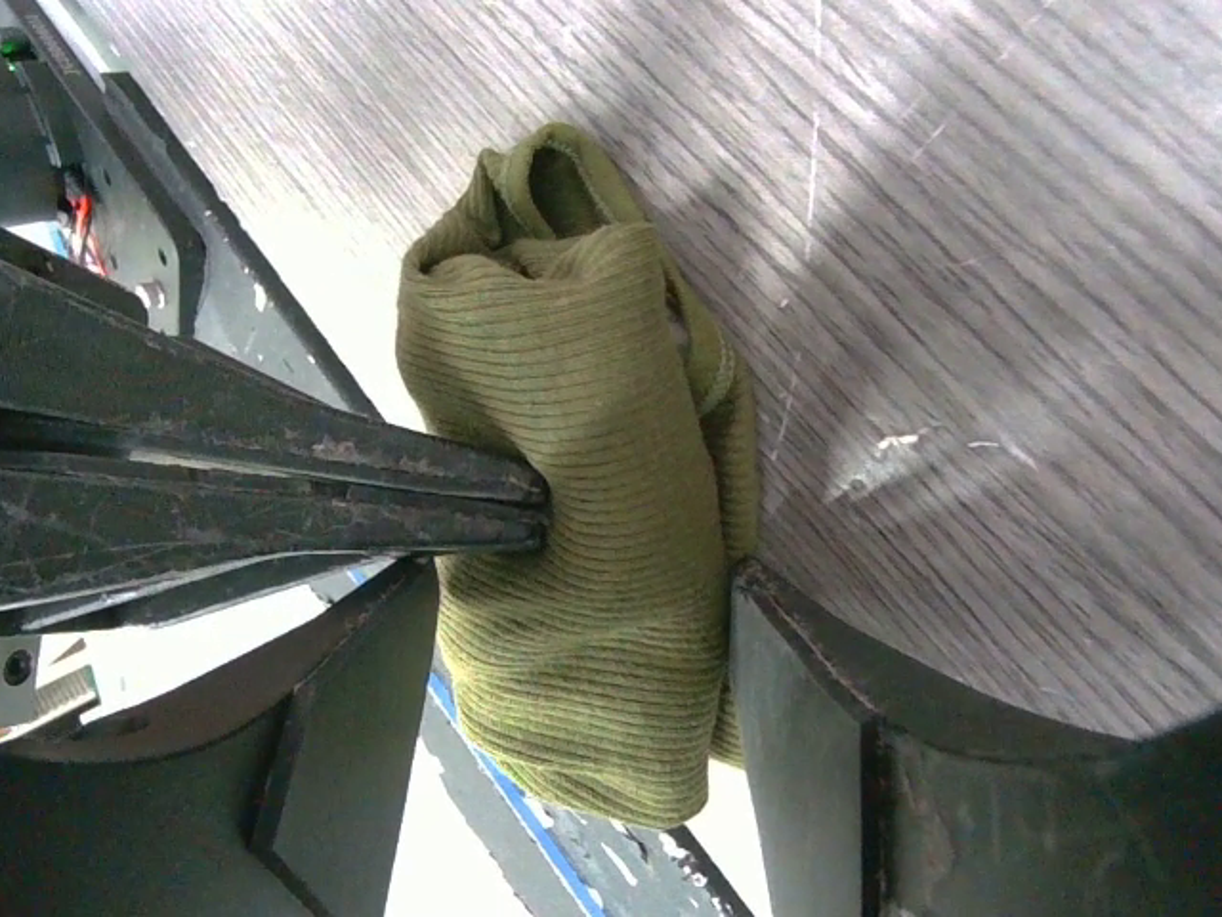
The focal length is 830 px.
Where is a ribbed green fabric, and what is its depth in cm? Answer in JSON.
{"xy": [550, 371], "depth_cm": 11.4}
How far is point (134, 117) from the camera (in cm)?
27.0
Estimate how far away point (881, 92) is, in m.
0.10
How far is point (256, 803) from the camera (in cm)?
7.2
